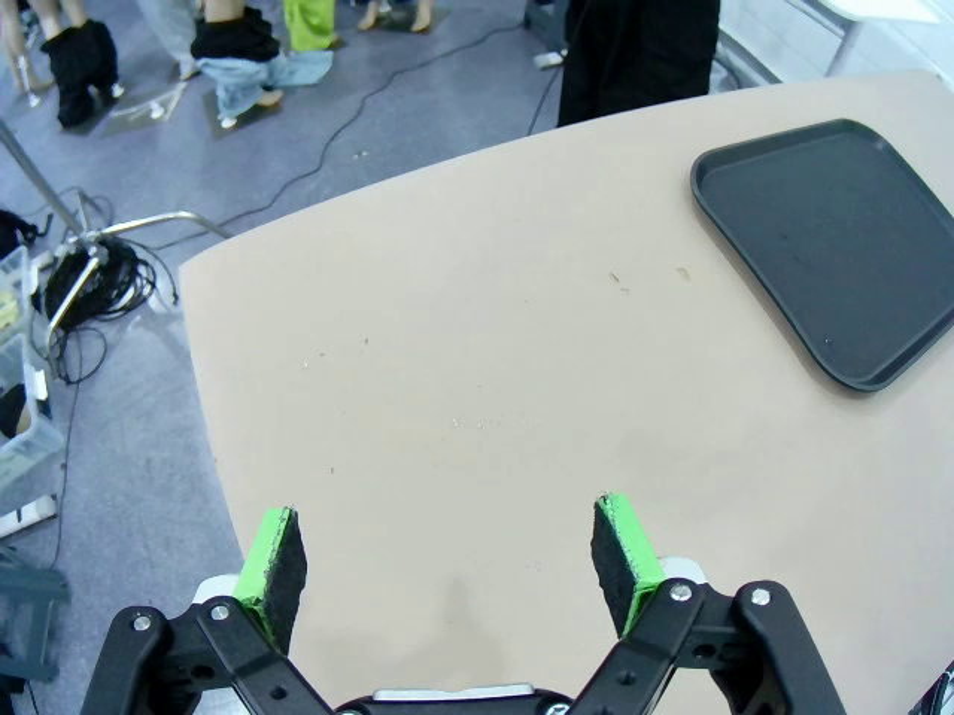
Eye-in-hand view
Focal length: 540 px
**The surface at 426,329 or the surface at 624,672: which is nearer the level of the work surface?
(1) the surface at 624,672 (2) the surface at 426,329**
2

